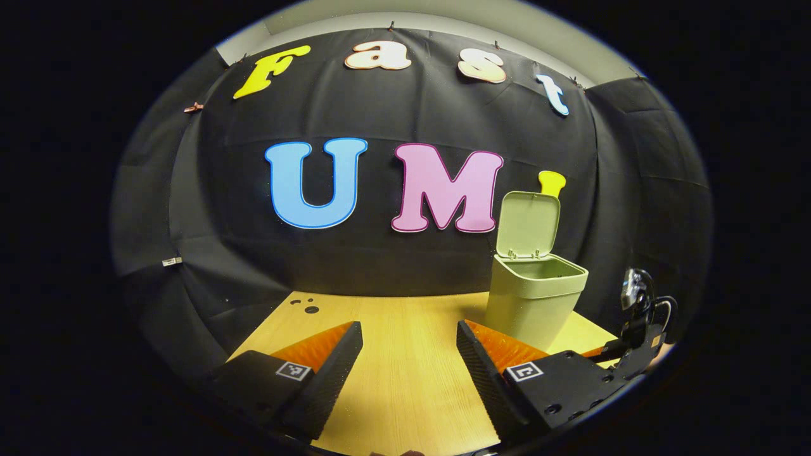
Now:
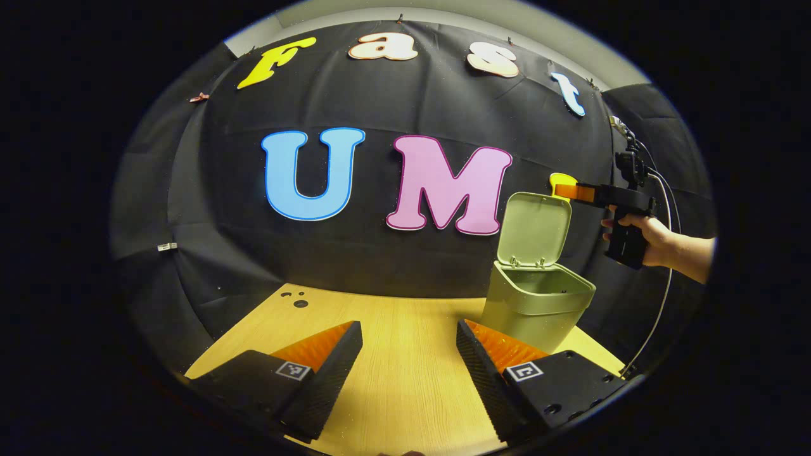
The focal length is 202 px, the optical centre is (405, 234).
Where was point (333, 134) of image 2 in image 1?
[337, 144]
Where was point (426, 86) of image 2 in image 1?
[421, 95]
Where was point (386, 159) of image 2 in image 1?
[387, 166]
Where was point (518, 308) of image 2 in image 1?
[520, 293]
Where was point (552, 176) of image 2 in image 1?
[541, 174]
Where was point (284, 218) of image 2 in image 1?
[292, 227]
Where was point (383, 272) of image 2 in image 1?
[389, 273]
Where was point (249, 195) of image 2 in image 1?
[254, 206]
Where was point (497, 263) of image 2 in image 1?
[496, 256]
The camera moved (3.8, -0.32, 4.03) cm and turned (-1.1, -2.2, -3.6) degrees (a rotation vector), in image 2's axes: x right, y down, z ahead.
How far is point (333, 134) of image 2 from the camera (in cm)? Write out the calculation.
Match in image 1: (337, 144)
Lens distortion: too large to triangulate
Estimated depth ~ 48.7 cm
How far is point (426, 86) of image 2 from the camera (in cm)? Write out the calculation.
Match in image 1: (421, 95)
Lens distortion: too large to triangulate
Estimated depth ~ 45.4 cm
